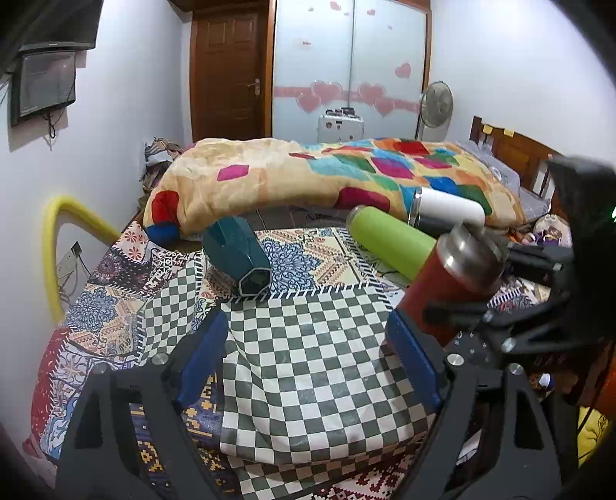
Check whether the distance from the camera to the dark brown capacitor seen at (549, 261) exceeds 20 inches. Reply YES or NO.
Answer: Can't see any dark brown capacitor.
So how far away from us is the cloth seen at (316, 369) in this picture in inches? Leave out the unit.
Answer: 7.8
Quick one: depth of the blanket seen at (293, 177) in inches? Leave out the unit.
Answer: 22.9
